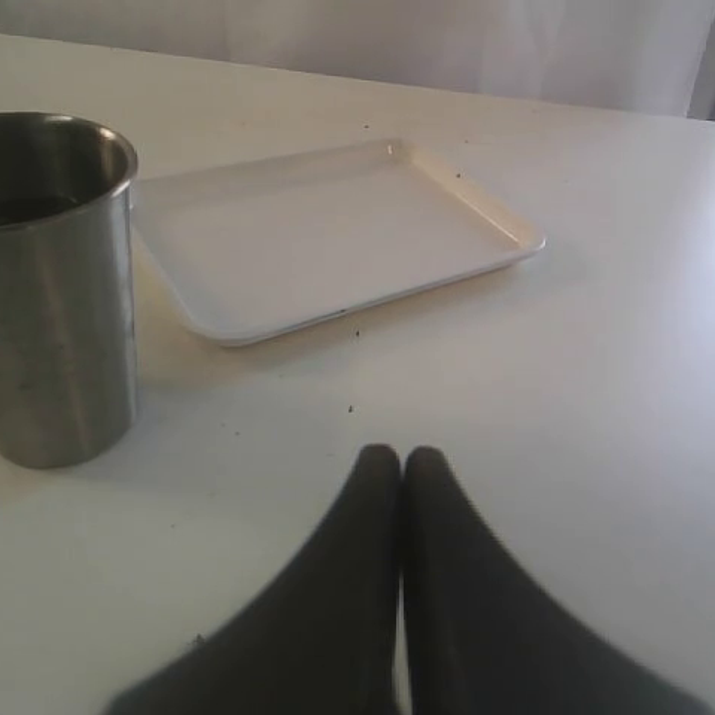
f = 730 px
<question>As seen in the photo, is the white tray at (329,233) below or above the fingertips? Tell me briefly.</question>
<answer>In the photo, the white tray at (329,233) is above the fingertips.</answer>
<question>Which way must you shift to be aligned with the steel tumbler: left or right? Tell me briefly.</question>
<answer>From what I can see, left.</answer>
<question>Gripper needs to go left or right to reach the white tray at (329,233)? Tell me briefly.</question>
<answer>Should be left.</answer>
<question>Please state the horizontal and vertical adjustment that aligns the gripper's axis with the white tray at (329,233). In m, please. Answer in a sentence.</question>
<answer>Move the gripper 0.040 m left and 0.038 m down.</answer>
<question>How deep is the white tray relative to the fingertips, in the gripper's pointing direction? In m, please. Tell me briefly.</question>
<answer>0.370 m in the pointing direction.</answer>
